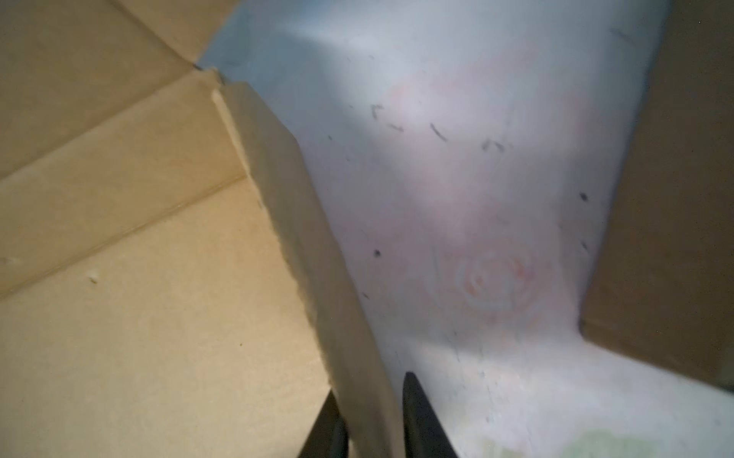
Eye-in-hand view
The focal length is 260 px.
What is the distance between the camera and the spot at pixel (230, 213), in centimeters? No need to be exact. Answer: 12 cm.
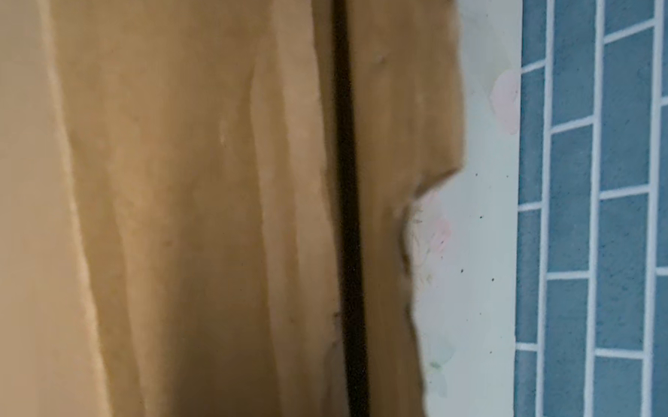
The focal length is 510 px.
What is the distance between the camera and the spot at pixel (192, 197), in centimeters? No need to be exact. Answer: 8 cm.
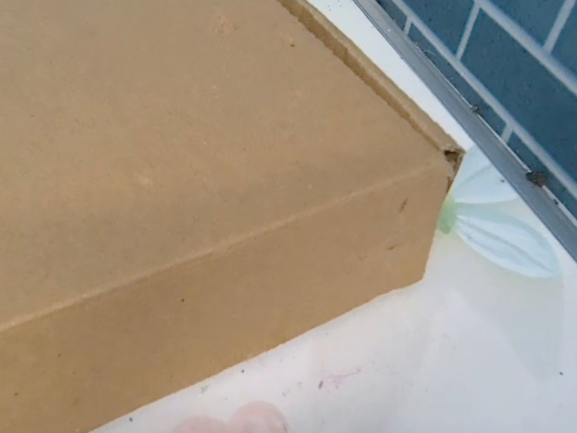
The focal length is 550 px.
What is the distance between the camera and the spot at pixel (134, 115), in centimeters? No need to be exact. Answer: 18 cm.
